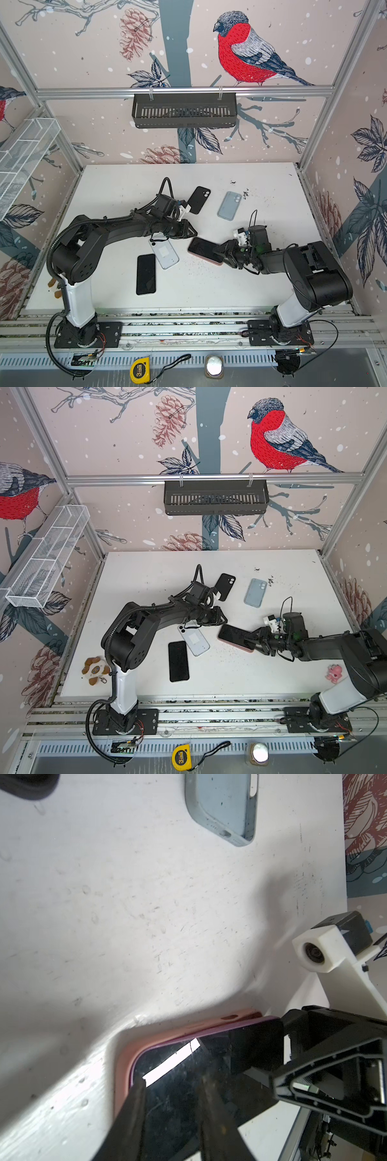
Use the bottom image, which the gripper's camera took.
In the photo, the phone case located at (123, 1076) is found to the left of the gripper.
